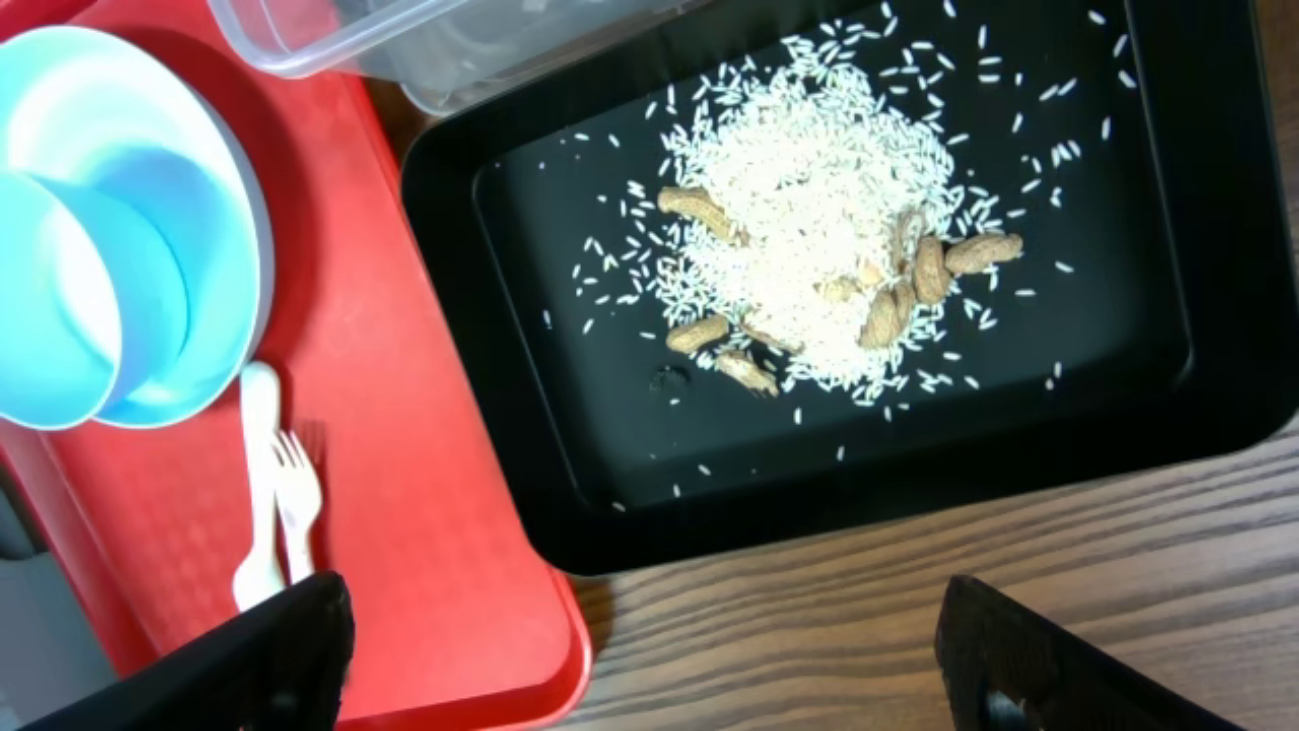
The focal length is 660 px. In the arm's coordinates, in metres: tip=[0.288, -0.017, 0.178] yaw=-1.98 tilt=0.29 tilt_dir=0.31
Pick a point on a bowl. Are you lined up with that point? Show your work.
Bowl: pixel (155, 153)
Where the gripper would land: (732, 358)
Offset right in the image ≈ -0.275 m
Offset up in the image ≈ 0.086 m
Image right, in the arm's axes = (cos(yaw), sin(yaw)) = (cos(-1.98), sin(-1.98)) = (-0.398, -0.917)
Image up, in the arm's axes = (-sin(yaw), cos(yaw)) = (0.917, -0.398)
Move = offset right * image right + offset up * image up = -0.275 * (-0.398, -0.917) + 0.086 * (0.917, -0.398) = (0.188, 0.218) m
Goal = tip + move = (0.288, -0.017) + (0.188, 0.218) = (0.476, 0.201) m
Length of the move = sqrt(0.188^2 + 0.218^2) = 0.288 m
Lined up (within 0.02 m)? 0.288 >= 0.02, so no
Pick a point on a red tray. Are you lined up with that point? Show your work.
Red tray: pixel (471, 660)
Where the gripper would land: (732, 358)
Offset right in the image ≈ -0.128 m
Offset up in the image ≈ -0.165 m
Image right, in the arm's axes = (cos(yaw), sin(yaw)) = (cos(-1.98), sin(-1.98)) = (-0.398, -0.917)
Image up, in the arm's axes = (-sin(yaw), cos(yaw)) = (0.917, -0.398)
Move = offset right * image right + offset up * image up = -0.128 * (-0.398, -0.917) + (-0.165) * (0.917, -0.398) = (-0.100, 0.183) m
Goal = tip + move = (0.288, -0.017) + (-0.100, 0.183) = (0.188, 0.166) m
Length of the move = sqrt((-0.100)^2 + 0.183^2) = 0.209 m
Lined up (within 0.02 m)? 0.209 >= 0.02, so no
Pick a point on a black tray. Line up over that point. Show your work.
Black tray: pixel (1166, 323)
Where the gripper would land: (732, 358)
Offset right in the image ≈ 0.154 m
Offset up in the image ≈ 0.020 m
Image right, in the arm's axes = (cos(yaw), sin(yaw)) = (cos(-1.98), sin(-1.98)) = (-0.398, -0.917)
Image up, in the arm's axes = (-sin(yaw), cos(yaw)) = (0.917, -0.398)
Move = offset right * image right + offset up * image up = 0.154 * (-0.398, -0.917) + 0.020 * (0.917, -0.398) = (-0.043, -0.149) m
Goal = tip + move = (0.288, -0.017) + (-0.043, -0.149) = (0.245, -0.166) m
Length of the move = sqrt((-0.043)^2 + (-0.149)^2) = 0.155 m
Lined up already (within 0.02 m)? 0.155 >= 0.02, so no
